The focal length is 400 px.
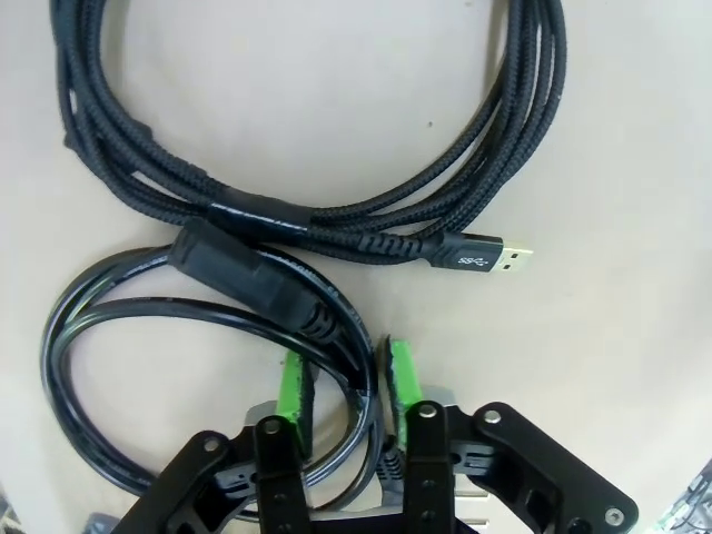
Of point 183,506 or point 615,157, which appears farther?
point 615,157

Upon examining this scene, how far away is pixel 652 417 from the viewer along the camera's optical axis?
7.87 inches

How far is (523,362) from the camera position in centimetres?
16.8

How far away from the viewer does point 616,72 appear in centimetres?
12.2

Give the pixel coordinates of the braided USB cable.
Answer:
(335, 100)

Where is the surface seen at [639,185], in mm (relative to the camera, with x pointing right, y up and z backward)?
(121, 37, -140)

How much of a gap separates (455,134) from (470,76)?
21mm

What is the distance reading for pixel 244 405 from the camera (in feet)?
0.54

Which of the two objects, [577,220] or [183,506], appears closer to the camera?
[183,506]

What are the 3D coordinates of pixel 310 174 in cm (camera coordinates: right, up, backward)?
(-1.5, 3.3, -13.0)

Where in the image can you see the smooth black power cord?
(59,372)

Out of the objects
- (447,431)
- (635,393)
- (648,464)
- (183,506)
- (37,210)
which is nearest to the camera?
(183,506)

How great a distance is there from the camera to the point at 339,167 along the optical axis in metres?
0.13

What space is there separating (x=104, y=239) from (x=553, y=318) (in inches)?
7.34

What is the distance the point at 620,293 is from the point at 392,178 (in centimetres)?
12.0

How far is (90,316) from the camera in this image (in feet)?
0.44

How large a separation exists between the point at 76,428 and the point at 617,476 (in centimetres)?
34.3

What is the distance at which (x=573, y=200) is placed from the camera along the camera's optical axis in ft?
0.46

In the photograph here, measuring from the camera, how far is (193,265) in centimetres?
10.2
